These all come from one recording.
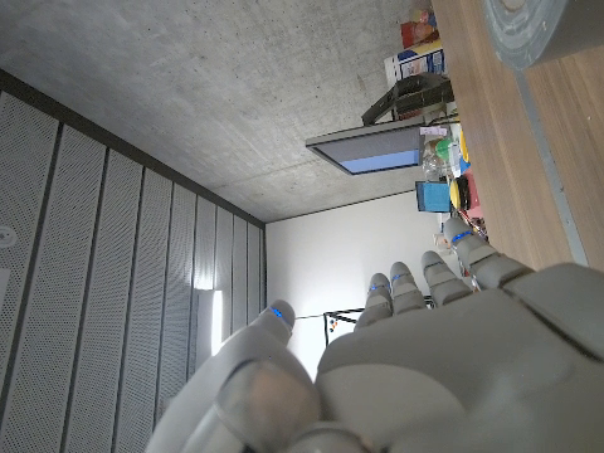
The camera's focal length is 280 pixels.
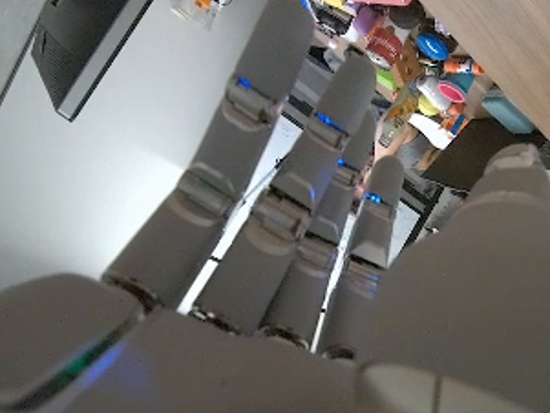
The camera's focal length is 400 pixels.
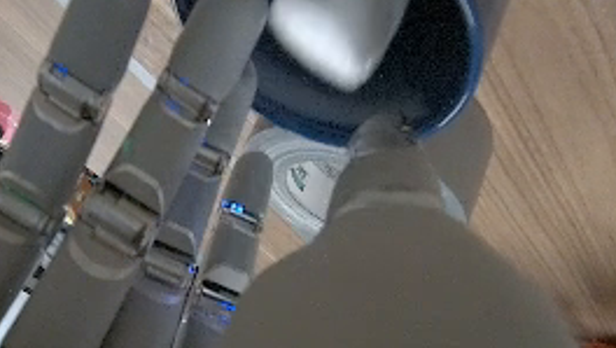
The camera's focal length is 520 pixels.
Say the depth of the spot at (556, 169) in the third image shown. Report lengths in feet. 1.0 ft.
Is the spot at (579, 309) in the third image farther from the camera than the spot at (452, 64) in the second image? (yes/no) No.
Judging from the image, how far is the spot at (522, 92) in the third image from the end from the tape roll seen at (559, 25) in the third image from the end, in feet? 0.6 ft.
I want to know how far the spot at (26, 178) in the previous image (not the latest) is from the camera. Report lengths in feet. 7.1 ft.
